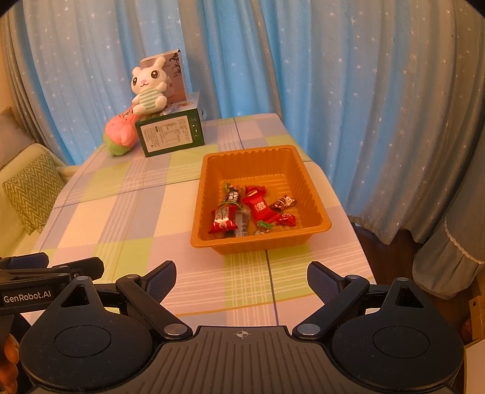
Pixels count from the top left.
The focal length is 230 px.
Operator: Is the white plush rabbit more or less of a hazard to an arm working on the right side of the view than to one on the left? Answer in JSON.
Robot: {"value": "less"}
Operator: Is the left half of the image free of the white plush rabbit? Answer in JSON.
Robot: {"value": "no"}
